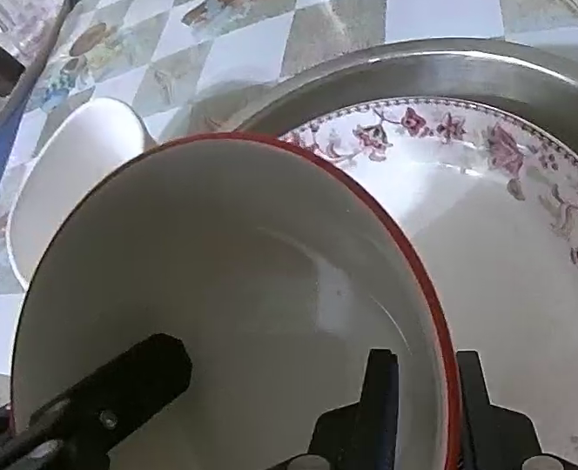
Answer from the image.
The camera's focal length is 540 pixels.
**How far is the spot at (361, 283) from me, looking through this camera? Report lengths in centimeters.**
14.1

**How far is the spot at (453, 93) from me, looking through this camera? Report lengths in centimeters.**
18.9

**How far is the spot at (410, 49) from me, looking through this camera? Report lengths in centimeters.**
19.8

